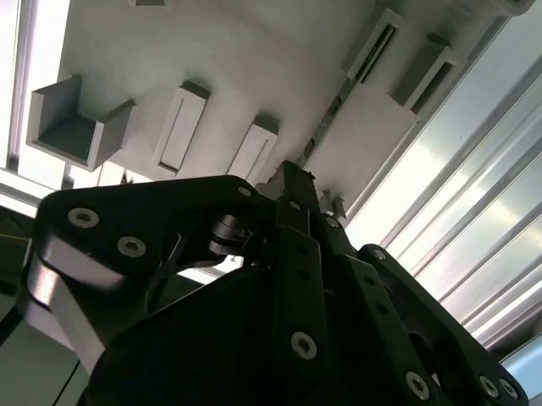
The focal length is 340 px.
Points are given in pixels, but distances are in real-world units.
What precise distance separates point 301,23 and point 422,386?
178 mm

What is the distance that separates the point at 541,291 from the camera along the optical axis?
0.287 m

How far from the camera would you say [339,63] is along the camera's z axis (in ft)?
0.630

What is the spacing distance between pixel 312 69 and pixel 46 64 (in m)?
0.164

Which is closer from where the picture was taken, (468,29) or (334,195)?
(468,29)

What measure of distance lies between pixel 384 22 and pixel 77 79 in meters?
0.176

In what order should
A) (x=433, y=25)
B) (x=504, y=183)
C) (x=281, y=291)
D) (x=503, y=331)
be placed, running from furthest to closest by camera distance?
(x=503, y=331), (x=504, y=183), (x=433, y=25), (x=281, y=291)

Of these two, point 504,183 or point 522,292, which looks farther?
point 522,292

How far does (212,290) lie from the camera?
7.8 centimetres

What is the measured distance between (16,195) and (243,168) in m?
0.184

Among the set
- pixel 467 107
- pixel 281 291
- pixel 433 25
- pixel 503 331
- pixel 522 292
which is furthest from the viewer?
pixel 503 331

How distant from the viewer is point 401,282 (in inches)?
4.37

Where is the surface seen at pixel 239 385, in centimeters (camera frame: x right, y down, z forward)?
(-0.6, 3.3, 6.0)

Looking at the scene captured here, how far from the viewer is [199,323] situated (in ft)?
0.223

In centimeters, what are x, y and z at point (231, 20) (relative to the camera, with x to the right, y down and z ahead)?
(-2.1, -9.8, 18.2)

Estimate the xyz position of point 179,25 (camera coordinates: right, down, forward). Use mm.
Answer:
(-50, -97, 184)

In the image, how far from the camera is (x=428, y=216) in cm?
25.3

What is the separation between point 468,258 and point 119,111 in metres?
0.280

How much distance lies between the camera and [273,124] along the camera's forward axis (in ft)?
0.692

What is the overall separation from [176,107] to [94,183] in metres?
0.101

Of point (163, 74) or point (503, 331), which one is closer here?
point (163, 74)

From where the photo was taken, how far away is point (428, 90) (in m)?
0.179

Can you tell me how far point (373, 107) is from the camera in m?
0.205
